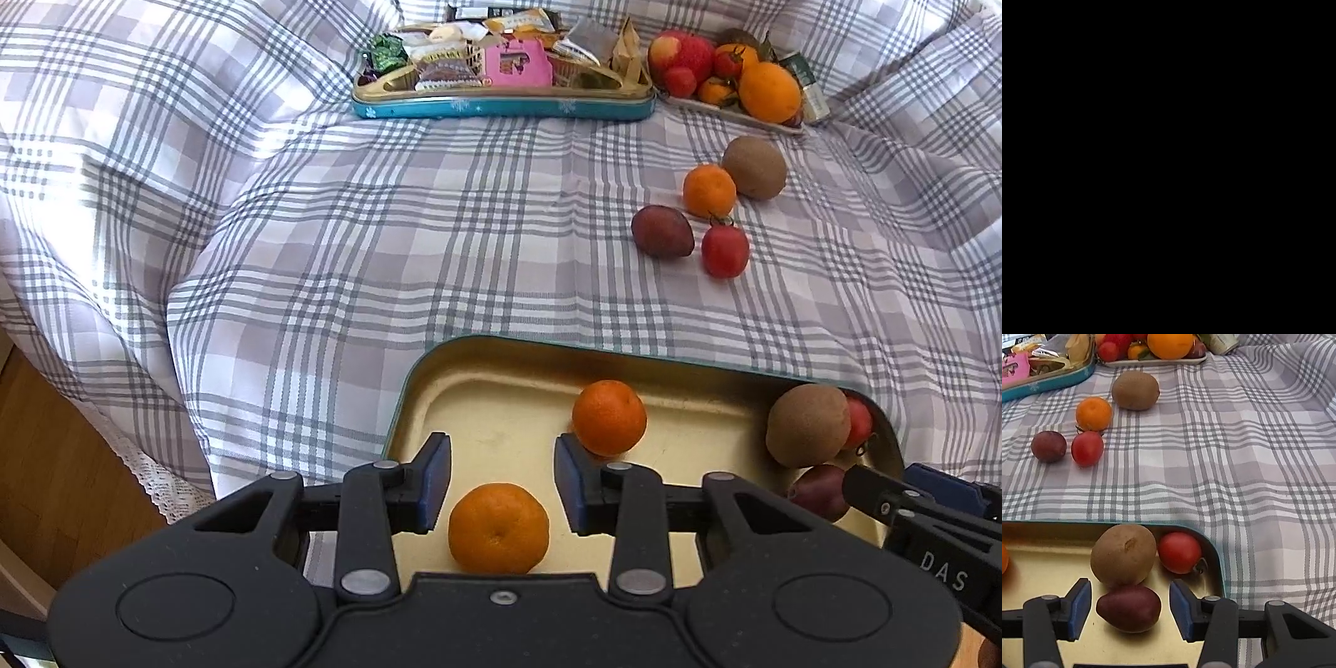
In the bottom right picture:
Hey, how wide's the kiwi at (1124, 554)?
5.3 centimeters.
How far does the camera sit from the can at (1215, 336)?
46.2 centimeters.
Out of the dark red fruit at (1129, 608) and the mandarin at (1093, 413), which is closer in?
The dark red fruit.
